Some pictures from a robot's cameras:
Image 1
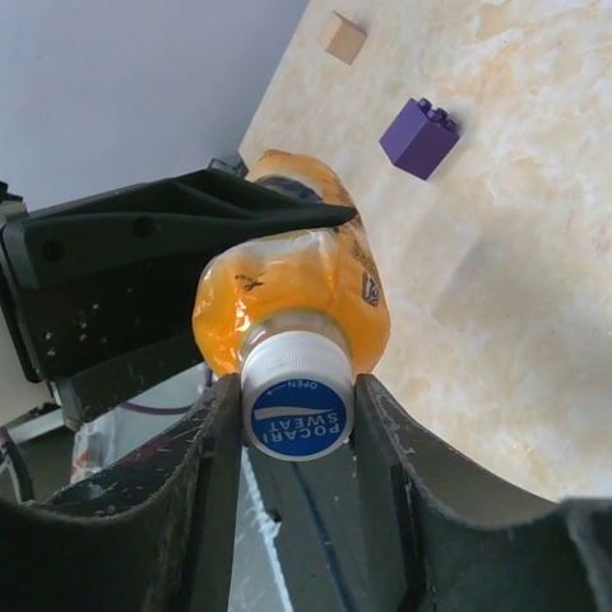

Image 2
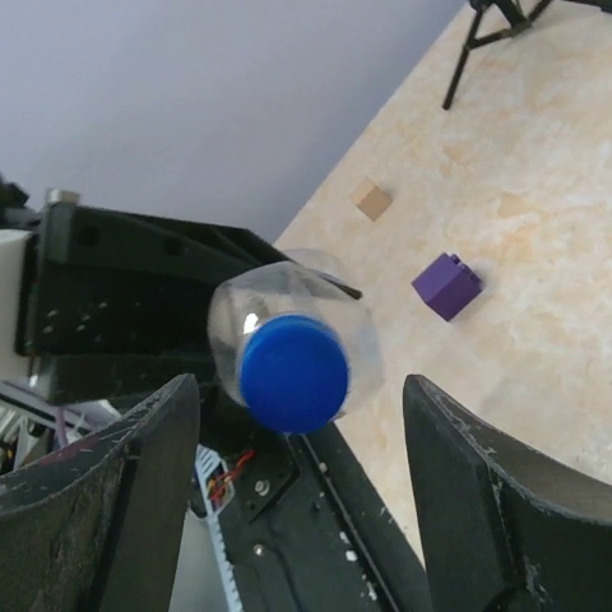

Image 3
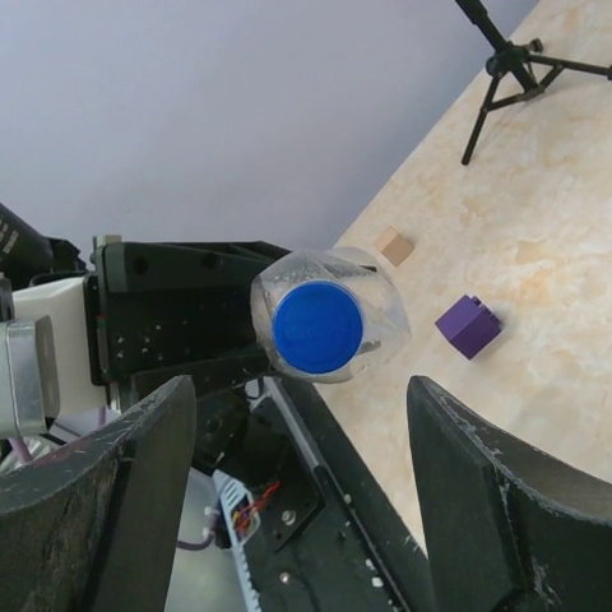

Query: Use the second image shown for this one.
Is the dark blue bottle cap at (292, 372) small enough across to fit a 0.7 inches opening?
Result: no
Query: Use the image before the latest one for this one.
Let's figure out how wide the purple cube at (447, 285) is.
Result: Probably around 1.7 inches.
